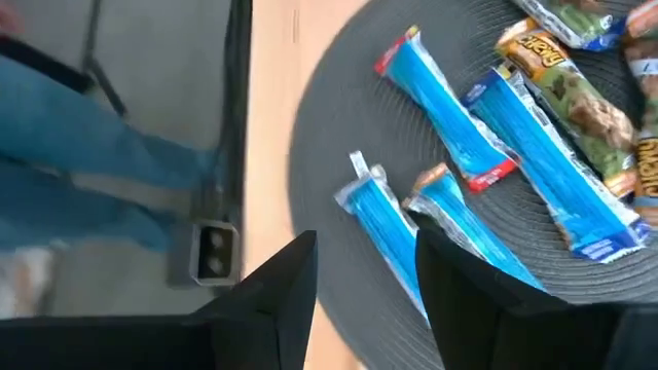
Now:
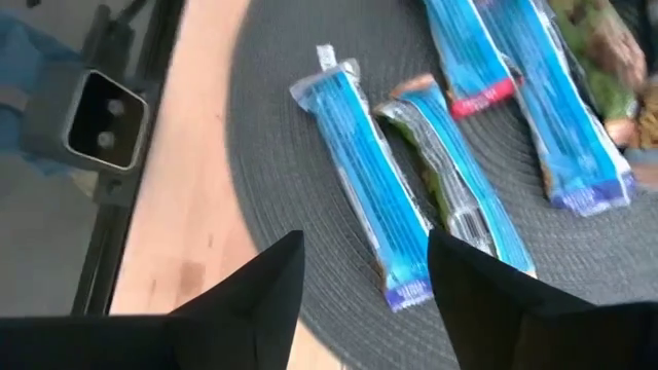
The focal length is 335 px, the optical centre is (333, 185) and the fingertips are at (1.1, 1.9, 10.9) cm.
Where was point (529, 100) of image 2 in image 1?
[531, 172]
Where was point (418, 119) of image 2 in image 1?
[438, 212]
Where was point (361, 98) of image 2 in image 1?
[390, 198]
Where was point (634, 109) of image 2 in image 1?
[631, 162]
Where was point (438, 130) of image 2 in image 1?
[455, 218]
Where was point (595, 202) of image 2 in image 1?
[614, 250]
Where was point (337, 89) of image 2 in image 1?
[370, 195]
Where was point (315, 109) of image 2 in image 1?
[356, 212]
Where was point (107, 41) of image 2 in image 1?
[204, 195]
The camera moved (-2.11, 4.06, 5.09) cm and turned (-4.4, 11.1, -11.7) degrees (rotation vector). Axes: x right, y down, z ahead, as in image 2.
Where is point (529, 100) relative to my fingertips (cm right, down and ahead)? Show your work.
In image 1: (531, 172)
Lens distortion: small
Corrected for the turn = (531, 172) rotated by (4.4, -11.1, 11.7) degrees = (453, 179)
Parallax in y = 179 - 100 = 79 px
Pixels from centre = 179 - 185 = -6 px
Depth = (focal length × move down - pixels from centre × move ahead) / parallax = (335 × 4.06 - (-6) × 5.09) / 79 = (1360.1 - (-30.54)) / 79 = 1390.64 / 79 = 17.6 cm
Right of the camera = (x - centre x) × depth / focal length = (529 - 333) × 17.6 / 335 = 10.3 cm
Down from the camera = (y - centre y) × depth / focal length = (100 - 185) × 17.6 / 335 = -4.5 cm
From the fingertips = (right, down, depth) - fingertips = (10.3, -4.5, 17.6) - (1.1, 1.9, 10.9) = (9.2, -6.4, 6.7) cm
Would the fingertips close on that exact spot? no
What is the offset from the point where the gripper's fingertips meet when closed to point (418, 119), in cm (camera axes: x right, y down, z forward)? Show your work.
In image 1: (438, 212)
Lens distortion: small
Corrected for the turn = (438, 212) rotated by (4.4, -11.1, 11.7) degrees = (365, 199)
Parallax in y = 199 - 119 = 80 px
Pixels from centre = 199 - 185 = 14 px
Depth = (focal length × move down - pixels from centre × move ahead) / parallax = (335 × 4.06 - 14 × 5.09) / 80 = (1360.1 - 71.26) / 80 = 1288.84 / 80 = 16.1 cm
Right of the camera = (x - centre x) × depth / focal length = (418 - 333) × 16.1 / 335 = 4.1 cm
Down from the camera = (y - centre y) × depth / focal length = (119 - 185) × 16.1 / 335 = -3.2 cm
From the fingertips = (right, down, depth) - fingertips = (4.1, -3.2, 16.1) - (1.1, 1.9, 10.9) = (3.0, -5.1, 5.2) cm
Would the fingertips close on that exact spot? no
